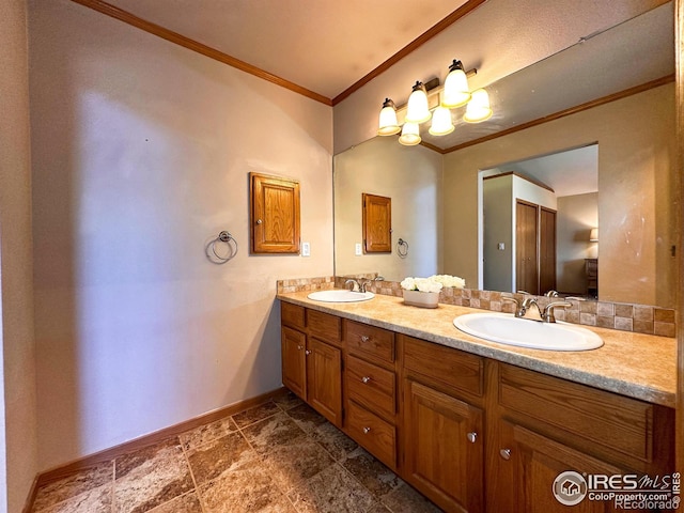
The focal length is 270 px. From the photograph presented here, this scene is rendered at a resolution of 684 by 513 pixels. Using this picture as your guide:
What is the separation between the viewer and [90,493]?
49.5 inches

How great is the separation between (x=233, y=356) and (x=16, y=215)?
1.29 meters

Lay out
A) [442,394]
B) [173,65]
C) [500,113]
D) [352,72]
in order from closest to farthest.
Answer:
[442,394] → [500,113] → [173,65] → [352,72]

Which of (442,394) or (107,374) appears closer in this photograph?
(442,394)

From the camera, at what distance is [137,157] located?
4.95 feet

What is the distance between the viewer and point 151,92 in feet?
5.13

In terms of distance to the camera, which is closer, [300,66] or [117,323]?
[117,323]

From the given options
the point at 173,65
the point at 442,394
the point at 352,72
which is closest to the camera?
the point at 442,394

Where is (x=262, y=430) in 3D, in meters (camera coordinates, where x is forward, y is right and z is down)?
(1.70, -0.51, 1.10)

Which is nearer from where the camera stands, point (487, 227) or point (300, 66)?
point (487, 227)

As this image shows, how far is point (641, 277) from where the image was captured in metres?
1.02

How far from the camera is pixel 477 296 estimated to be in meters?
1.49

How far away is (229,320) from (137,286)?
1.85 feet

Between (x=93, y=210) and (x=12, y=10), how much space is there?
2.69 feet

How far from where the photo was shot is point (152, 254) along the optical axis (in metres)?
1.55

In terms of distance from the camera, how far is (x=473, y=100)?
4.71 feet

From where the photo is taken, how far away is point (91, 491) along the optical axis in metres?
1.27

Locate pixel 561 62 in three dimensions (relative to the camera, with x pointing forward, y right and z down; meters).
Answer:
(1.17, 0.96, -0.85)

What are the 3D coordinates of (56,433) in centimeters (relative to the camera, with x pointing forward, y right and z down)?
(132, -142, 88)

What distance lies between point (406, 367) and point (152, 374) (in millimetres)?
1467

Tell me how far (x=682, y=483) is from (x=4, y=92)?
2227 mm

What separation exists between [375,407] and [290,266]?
1190 mm

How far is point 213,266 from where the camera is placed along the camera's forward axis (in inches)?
69.3
